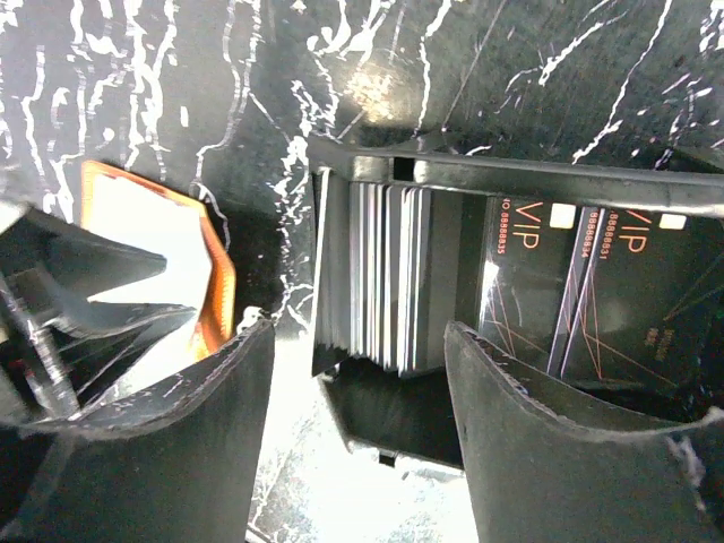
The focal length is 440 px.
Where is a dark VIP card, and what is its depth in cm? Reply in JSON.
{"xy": [528, 232], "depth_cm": 17.9}
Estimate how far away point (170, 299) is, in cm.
28.4
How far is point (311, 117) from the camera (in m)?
0.21
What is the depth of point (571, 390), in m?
0.09
